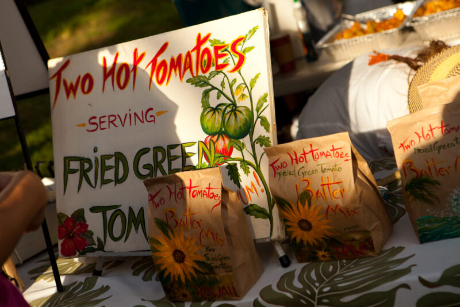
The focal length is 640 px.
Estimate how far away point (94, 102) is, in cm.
134.5
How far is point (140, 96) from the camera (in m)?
1.305
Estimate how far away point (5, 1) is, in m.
1.462
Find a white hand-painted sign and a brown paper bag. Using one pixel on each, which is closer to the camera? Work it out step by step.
White hand-painted sign: at (160, 128), depth ≈ 127.4 cm
Brown paper bag: at (200, 238), depth ≈ 109.7 cm
Depths: 109.7 < 127.4
Closer to the camera: brown paper bag
